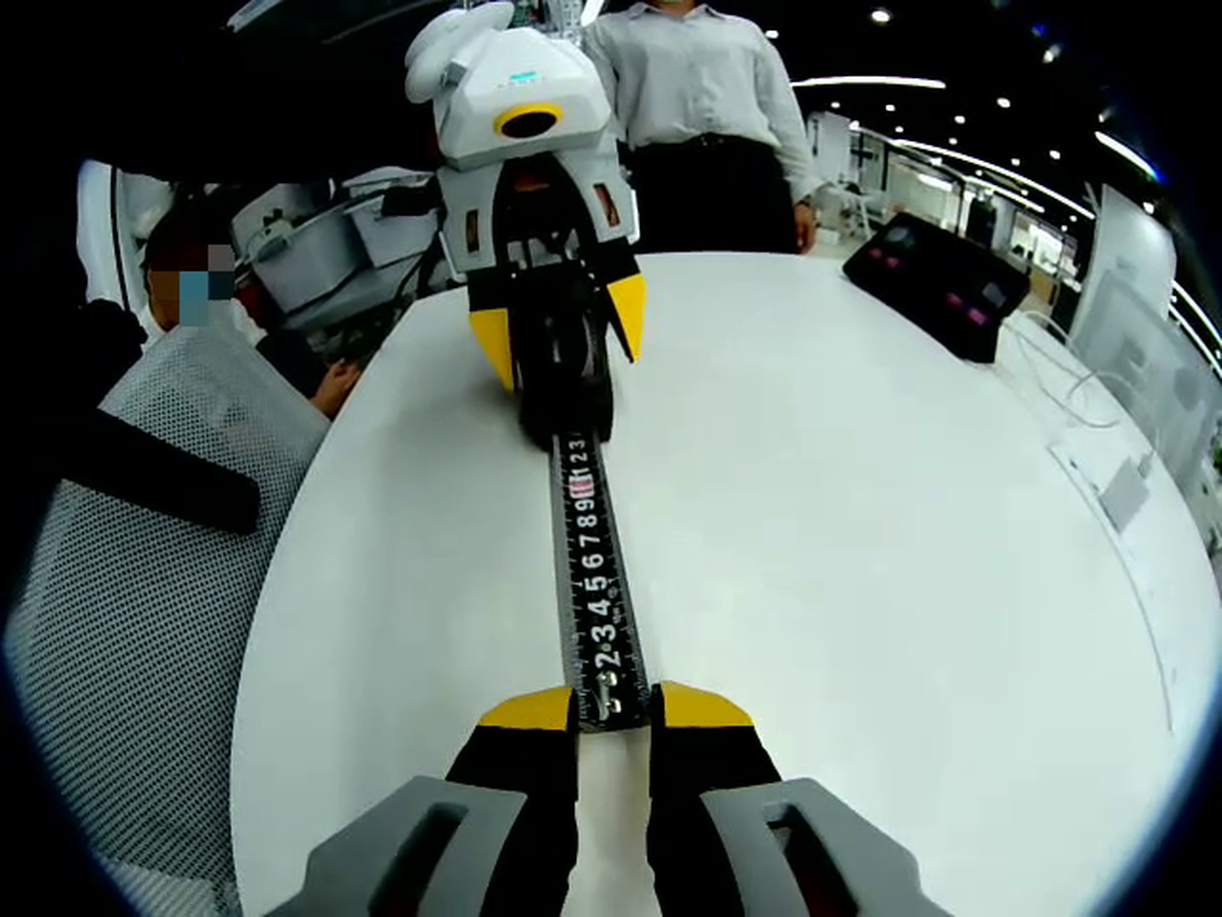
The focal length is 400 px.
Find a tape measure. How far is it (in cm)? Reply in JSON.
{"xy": [604, 660], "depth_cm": 12.4}
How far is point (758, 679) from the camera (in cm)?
13.0
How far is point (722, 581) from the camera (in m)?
0.160
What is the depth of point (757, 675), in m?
0.131
